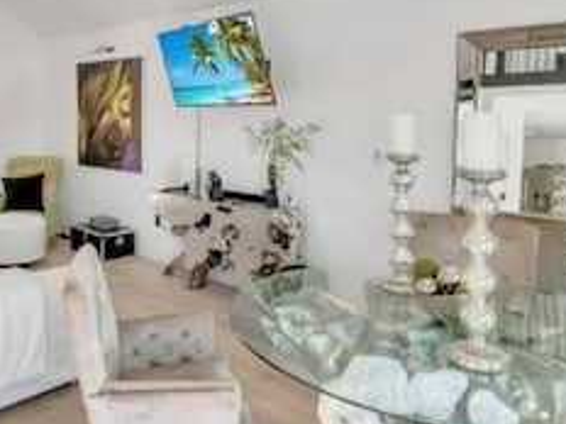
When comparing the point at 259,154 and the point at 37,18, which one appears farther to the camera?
the point at 37,18

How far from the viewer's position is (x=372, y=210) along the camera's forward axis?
4.24m

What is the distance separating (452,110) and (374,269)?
1.20m

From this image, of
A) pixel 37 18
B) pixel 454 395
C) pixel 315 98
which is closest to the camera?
pixel 454 395

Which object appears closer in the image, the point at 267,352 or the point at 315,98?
the point at 267,352

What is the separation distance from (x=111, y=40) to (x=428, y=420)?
5055mm

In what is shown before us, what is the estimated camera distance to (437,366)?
220 cm

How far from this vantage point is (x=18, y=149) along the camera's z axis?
6.52 metres

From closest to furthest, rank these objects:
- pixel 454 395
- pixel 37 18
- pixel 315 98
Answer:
pixel 454 395
pixel 315 98
pixel 37 18

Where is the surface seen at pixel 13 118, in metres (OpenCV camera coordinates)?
(-3.23, -1.12, 6.37)

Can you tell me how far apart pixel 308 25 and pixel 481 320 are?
279 cm

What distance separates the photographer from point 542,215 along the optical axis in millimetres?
3649

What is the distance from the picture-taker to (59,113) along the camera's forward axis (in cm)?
646

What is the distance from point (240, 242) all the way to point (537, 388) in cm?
275

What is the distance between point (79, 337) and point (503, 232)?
2153mm

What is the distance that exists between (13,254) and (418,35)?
151 inches

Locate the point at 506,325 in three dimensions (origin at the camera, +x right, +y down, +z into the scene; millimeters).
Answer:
(825, 400, 2617)

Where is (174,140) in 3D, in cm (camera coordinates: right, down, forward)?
(-107, -72, 541)

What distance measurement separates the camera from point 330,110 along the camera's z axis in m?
4.34

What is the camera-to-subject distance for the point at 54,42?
637 cm

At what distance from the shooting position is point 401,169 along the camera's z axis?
8.89 ft

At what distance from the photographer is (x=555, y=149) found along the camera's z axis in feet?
11.8
